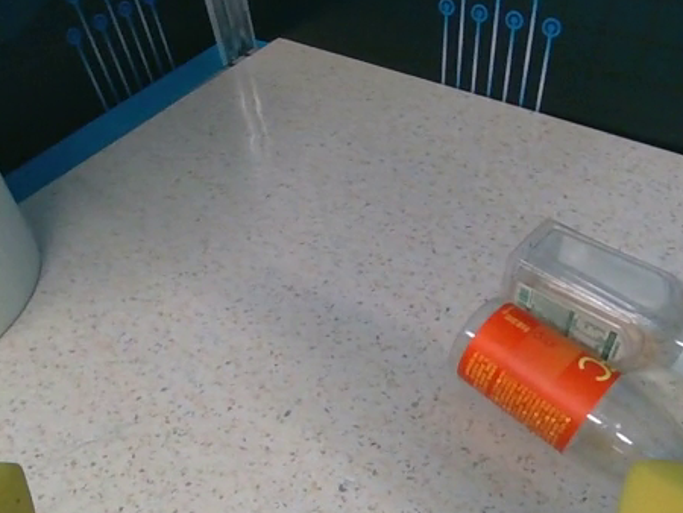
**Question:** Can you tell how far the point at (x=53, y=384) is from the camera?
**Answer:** About 43.1cm

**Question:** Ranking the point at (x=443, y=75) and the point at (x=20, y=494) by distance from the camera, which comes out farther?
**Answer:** The point at (x=443, y=75)

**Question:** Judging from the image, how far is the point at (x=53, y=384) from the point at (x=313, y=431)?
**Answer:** About 20.3cm

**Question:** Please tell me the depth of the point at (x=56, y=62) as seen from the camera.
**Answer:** About 65.4cm

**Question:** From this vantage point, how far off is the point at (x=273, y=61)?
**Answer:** About 74.7cm

